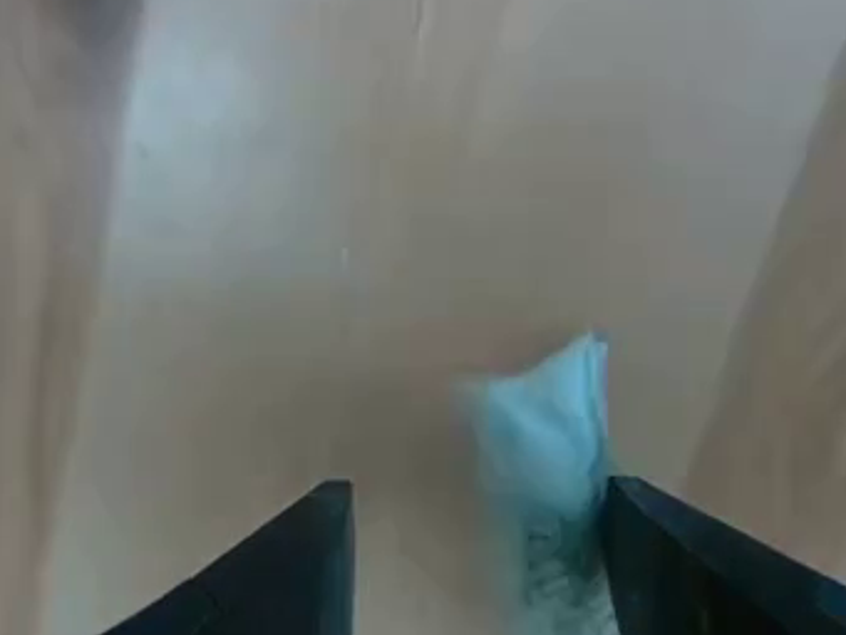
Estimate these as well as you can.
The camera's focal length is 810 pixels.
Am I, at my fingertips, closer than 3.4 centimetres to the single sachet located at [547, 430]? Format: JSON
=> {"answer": true}
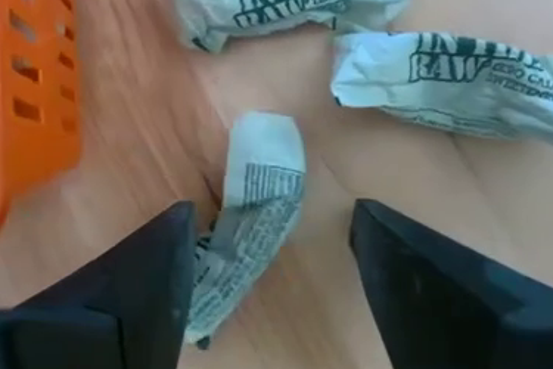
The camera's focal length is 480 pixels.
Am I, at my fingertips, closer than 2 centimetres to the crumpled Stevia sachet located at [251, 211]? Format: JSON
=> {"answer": true}
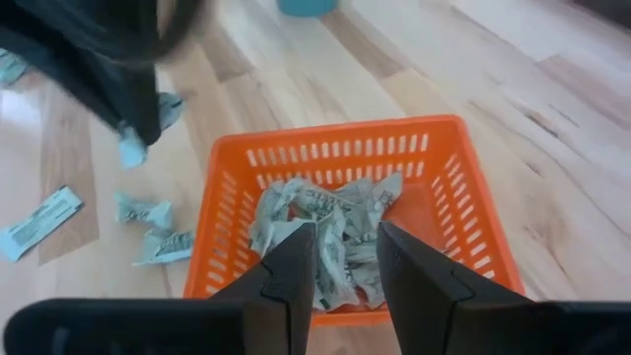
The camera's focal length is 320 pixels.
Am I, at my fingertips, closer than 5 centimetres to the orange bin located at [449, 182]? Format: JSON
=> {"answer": false}
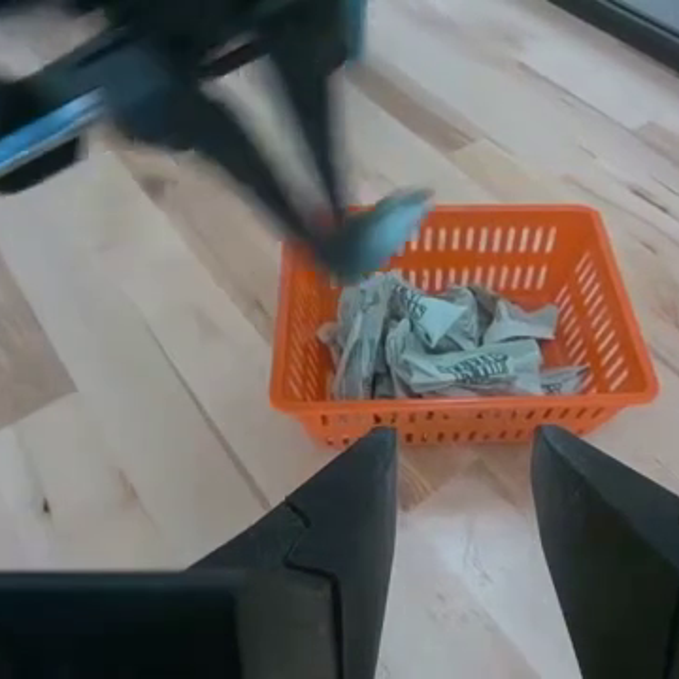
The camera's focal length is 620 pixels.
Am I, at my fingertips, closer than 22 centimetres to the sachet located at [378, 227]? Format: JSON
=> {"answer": true}
